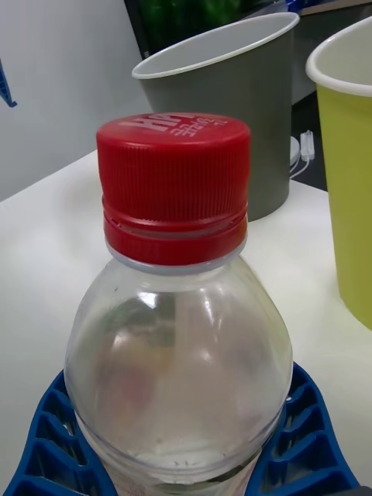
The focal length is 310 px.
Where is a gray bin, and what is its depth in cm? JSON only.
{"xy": [232, 94], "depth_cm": 32.5}
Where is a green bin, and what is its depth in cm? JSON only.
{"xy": [345, 156], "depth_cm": 19.0}
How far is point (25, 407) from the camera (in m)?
0.334
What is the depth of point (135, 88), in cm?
175.1
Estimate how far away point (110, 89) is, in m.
1.673
